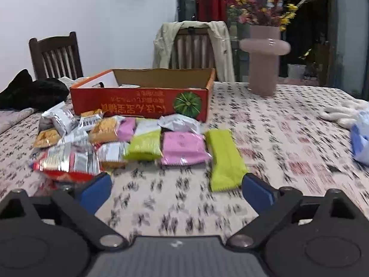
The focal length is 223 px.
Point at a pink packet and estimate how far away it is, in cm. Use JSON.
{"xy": [182, 147], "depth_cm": 32.1}
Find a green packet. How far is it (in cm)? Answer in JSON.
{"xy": [146, 146], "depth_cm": 31.3}
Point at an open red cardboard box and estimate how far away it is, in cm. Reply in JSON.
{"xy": [141, 103], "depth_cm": 45.8}
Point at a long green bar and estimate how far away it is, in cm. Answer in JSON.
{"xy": [224, 159], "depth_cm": 29.0}
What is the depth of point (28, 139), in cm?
39.6
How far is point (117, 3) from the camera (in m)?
1.742
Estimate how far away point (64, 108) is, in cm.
40.9
